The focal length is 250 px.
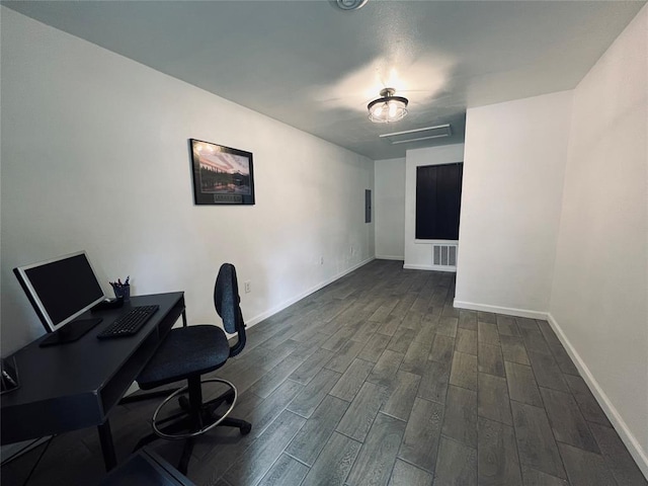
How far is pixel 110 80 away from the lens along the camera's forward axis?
178cm

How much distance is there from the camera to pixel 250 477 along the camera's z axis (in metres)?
1.31

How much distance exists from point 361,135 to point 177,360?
3764 millimetres

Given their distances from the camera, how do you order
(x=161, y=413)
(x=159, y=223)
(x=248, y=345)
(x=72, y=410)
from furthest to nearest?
1. (x=248, y=345)
2. (x=159, y=223)
3. (x=161, y=413)
4. (x=72, y=410)

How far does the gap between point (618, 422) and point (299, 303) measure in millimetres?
3013

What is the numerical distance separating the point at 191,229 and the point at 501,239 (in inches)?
134

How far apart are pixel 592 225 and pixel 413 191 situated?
130 inches

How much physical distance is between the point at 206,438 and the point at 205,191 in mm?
1917

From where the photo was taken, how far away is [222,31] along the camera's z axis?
1.60 metres

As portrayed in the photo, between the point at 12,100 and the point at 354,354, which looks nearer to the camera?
the point at 12,100

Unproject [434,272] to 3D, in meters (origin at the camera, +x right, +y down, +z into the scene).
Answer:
(2.23, 0.60, 5.12)

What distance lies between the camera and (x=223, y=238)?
2615mm

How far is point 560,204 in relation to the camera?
107 inches

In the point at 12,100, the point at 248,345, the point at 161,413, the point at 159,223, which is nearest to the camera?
the point at 12,100

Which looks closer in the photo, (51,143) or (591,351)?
(51,143)

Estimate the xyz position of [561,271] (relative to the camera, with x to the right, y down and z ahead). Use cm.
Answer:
(243, 30, 261)

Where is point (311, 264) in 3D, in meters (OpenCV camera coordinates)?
(-0.20, 0.34, 4.03)

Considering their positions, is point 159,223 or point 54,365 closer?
point 54,365

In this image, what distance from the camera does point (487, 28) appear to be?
5.29 feet

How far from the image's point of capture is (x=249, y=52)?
71.5 inches

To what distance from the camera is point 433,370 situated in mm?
2121

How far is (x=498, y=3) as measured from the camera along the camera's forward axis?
4.61 ft

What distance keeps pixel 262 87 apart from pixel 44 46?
1.40m
